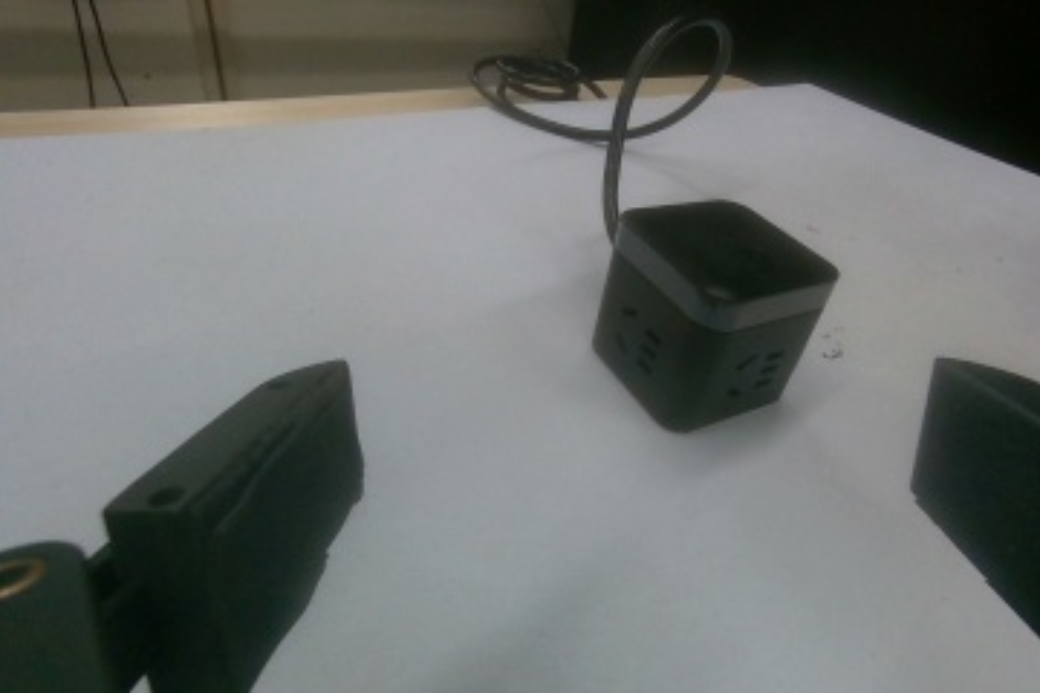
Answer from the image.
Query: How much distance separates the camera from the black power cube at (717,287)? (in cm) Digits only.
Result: 18.8
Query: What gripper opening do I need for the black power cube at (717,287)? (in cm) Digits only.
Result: 7.5
